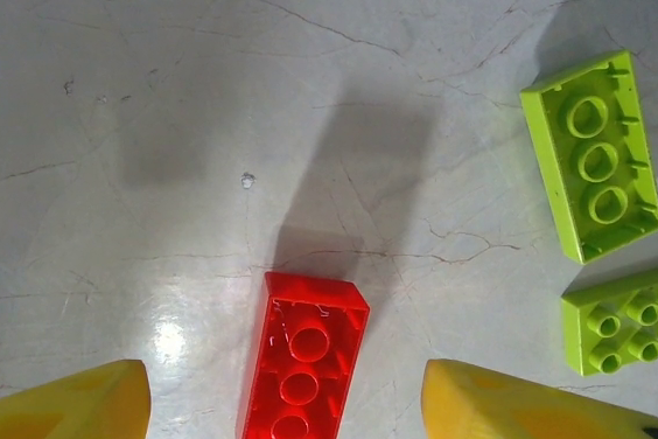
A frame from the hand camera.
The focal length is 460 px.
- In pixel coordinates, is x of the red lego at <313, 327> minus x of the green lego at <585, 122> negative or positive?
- Negative.
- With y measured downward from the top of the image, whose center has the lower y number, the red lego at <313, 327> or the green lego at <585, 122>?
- The green lego.
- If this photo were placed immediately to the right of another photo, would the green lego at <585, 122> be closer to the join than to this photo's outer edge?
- No.
